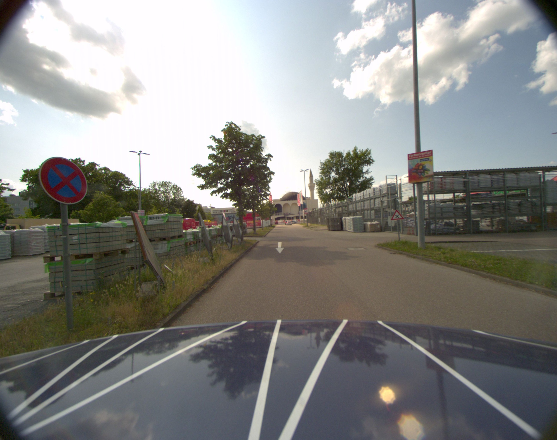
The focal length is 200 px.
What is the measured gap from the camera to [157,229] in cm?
679

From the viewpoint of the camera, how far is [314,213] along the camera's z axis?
191 ft

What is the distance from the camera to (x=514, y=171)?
14.3 meters

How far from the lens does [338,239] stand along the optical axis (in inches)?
603

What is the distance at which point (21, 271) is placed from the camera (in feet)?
29.1

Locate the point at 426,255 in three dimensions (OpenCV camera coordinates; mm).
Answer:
(5449, 1255, 7259)

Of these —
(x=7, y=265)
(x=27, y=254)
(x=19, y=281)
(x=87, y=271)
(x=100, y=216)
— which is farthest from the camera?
(x=100, y=216)

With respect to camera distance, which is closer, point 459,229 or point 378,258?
point 378,258

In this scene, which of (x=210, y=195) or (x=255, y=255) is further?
(x=210, y=195)

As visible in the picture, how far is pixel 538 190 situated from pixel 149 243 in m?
24.7

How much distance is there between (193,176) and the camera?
1186 cm

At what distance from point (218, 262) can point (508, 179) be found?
21.0 meters

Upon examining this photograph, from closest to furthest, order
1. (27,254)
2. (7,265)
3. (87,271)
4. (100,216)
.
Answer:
(87,271) < (7,265) < (27,254) < (100,216)

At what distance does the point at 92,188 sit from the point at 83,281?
6915cm

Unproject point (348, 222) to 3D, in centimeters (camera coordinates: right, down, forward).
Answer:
(776, 8, 2216)

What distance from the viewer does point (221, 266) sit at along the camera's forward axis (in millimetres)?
6390

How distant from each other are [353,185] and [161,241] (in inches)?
2117

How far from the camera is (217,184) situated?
12.5 metres

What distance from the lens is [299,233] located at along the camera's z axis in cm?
2350

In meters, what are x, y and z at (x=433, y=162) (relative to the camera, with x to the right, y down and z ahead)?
(5.95, -2.29, 7.54)

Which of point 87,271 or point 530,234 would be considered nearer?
point 87,271

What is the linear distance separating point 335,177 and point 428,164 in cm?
5741

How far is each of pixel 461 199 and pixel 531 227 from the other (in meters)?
5.52
